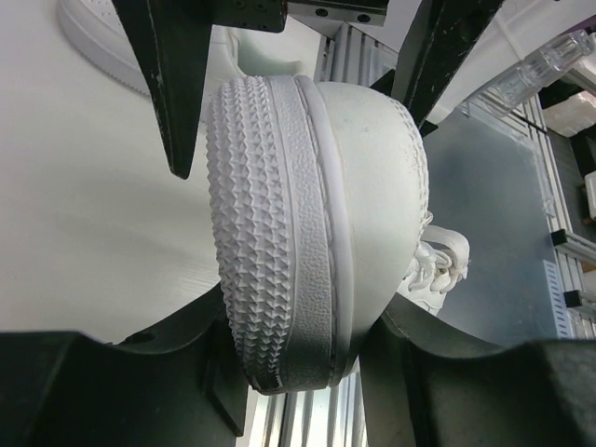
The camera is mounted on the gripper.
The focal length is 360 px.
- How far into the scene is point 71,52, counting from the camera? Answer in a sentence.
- The z-distance from the camera to point 71,52 is 15.7 in.
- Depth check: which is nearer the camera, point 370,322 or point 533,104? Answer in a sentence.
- In this photo, of point 370,322 and point 533,104, the one closer to the camera is point 370,322.
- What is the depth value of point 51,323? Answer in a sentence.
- From the viewpoint of this photo, point 51,323 is 11.8 in away.
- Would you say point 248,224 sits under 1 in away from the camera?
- nope
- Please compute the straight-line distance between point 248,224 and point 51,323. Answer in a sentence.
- Point 248,224 and point 51,323 sit about 12.4 in from each other.
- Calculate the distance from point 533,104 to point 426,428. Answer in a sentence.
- As the crow flies, point 533,104 to point 426,428 is 43.2 in.
